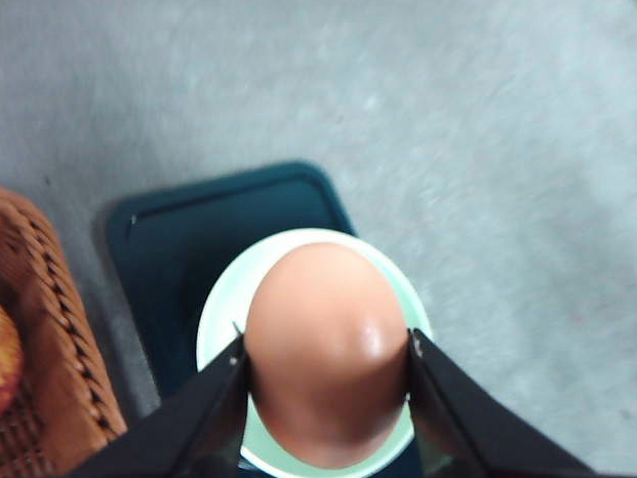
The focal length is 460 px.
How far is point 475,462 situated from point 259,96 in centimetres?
35.2

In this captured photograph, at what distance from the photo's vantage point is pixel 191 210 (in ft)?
1.063

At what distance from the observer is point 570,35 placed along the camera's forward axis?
589 mm

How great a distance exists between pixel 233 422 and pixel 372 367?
32 mm

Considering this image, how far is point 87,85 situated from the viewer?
33.6cm

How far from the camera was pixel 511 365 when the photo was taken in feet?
1.223

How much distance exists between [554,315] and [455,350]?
0.371ft

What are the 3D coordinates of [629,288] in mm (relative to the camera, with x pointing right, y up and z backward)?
(306, -49, -453)

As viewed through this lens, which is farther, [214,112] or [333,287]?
[214,112]

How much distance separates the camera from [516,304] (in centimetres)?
39.7

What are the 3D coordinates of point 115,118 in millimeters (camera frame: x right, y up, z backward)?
(-143, 85, -334)

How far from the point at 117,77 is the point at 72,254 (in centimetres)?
14.0

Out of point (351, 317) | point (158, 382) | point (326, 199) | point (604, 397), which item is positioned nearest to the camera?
point (351, 317)

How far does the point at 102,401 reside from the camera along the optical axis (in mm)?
214

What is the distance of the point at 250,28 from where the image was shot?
1.339ft

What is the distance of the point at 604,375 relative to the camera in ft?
1.319

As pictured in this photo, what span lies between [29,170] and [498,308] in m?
0.359

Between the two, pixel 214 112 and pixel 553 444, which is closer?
pixel 553 444

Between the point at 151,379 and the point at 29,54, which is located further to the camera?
the point at 29,54

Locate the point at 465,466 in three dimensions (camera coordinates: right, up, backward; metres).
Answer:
(0.025, -0.039, -0.079)

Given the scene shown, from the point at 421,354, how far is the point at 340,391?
0.023 metres

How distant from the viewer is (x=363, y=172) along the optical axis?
15.43 inches

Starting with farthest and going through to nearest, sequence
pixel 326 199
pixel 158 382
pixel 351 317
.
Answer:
1. pixel 326 199
2. pixel 158 382
3. pixel 351 317
